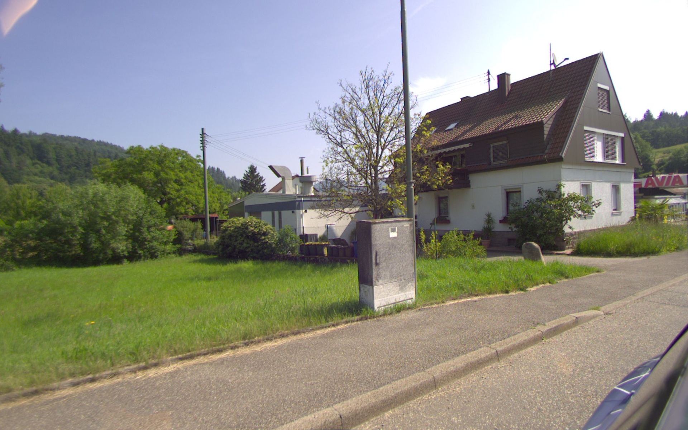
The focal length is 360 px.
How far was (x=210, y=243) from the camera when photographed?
2868cm

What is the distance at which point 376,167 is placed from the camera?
17.1 meters

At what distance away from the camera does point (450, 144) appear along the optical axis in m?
23.2

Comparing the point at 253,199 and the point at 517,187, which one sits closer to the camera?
the point at 517,187

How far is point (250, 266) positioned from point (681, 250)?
63.3ft

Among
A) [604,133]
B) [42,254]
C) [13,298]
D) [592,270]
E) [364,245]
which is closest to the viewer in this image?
[364,245]

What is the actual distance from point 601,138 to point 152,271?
25.4 meters

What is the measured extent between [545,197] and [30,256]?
33539 millimetres

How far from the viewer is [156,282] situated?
13809 mm

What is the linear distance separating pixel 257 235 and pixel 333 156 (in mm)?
7093

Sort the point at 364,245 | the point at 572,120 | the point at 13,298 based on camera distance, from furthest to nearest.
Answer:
the point at 572,120, the point at 13,298, the point at 364,245

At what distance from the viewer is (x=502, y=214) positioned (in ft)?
67.6

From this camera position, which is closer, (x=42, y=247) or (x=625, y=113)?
(x=625, y=113)

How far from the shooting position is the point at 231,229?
22751 millimetres

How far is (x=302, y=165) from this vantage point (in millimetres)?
30058

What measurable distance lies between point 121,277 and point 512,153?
68.5 feet

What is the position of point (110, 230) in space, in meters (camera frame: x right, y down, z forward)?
(-16.94, 1.40, 26.30)

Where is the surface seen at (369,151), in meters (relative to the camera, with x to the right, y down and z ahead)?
(1.22, -2.28, 14.26)

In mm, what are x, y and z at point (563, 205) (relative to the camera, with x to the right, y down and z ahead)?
(10806, -230, 17156)

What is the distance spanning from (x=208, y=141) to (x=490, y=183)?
73.8 ft

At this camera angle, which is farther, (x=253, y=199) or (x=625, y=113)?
(x=253, y=199)

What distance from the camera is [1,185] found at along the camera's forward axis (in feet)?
191

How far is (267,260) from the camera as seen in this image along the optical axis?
21126 millimetres
